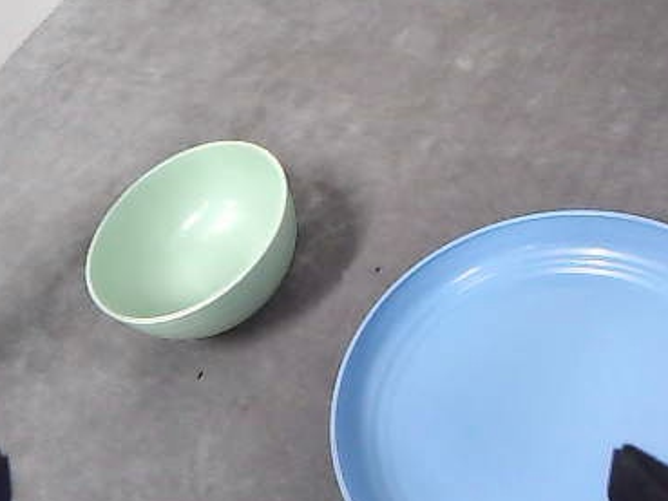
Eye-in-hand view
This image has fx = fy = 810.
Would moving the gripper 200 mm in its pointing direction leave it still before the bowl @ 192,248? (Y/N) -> Y
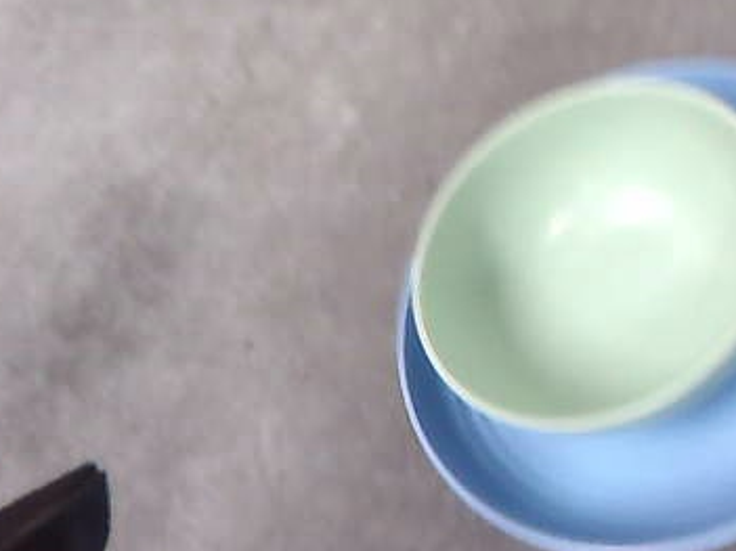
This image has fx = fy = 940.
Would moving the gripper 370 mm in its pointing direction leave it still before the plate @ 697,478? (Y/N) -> N
